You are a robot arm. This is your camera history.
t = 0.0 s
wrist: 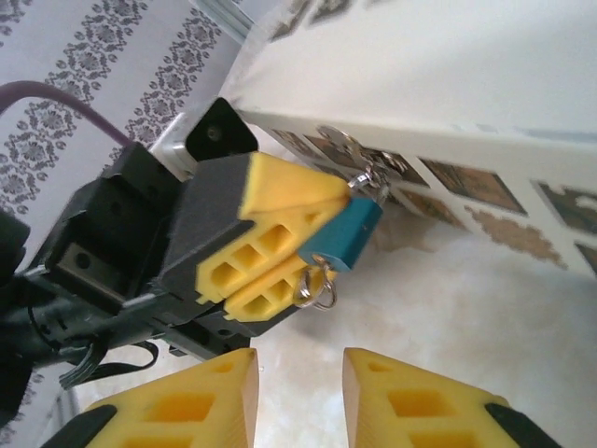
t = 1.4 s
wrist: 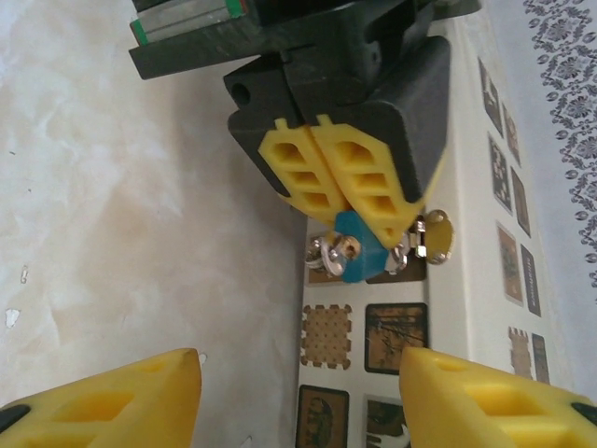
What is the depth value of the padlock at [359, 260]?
about 12.6 cm

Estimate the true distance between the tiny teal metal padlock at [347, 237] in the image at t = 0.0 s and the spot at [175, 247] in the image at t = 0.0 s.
about 5.9 cm

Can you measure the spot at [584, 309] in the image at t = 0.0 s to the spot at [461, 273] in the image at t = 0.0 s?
about 4.7 cm

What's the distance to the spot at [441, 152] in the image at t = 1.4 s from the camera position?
about 11.8 cm

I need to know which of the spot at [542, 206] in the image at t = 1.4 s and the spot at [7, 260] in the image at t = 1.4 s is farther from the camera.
the spot at [542, 206] in the image at t = 1.4 s

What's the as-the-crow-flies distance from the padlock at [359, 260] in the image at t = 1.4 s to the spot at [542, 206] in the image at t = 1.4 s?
about 53.8 cm

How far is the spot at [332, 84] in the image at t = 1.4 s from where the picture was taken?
about 8.2 cm

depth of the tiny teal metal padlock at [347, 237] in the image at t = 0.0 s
about 11.9 cm

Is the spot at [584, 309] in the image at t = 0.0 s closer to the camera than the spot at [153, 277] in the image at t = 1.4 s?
yes

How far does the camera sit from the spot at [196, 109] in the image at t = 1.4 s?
about 20.7 cm

